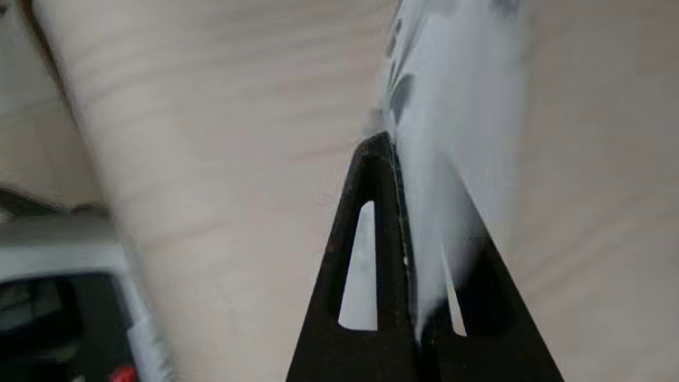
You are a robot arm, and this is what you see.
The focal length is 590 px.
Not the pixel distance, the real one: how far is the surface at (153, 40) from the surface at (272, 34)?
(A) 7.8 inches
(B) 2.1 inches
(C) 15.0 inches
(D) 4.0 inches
B
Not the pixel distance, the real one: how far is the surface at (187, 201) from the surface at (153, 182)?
0.6 inches
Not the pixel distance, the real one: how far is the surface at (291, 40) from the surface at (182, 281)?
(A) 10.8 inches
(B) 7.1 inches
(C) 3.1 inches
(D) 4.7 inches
D
